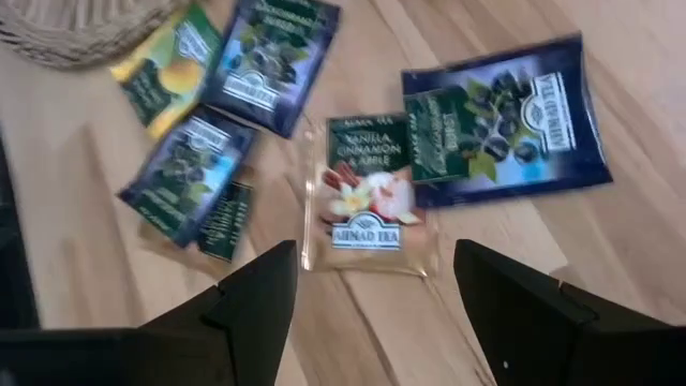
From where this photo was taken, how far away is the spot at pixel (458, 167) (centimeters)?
14.7 centimeters

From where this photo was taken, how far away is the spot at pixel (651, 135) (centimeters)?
12.7 centimeters

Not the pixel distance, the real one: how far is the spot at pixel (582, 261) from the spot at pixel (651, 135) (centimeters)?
5.2 centimeters

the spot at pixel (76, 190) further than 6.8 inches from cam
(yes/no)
yes

